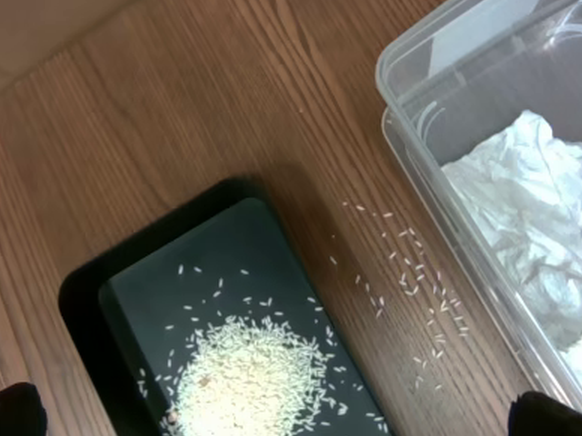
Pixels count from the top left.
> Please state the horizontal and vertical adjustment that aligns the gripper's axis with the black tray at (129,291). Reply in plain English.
The sideways and vertical offset from the gripper's axis to the black tray at (129,291) is 125 mm left and 147 mm down.
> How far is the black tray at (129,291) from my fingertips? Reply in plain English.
The separation between the fingertips and the black tray at (129,291) measures 337 mm.
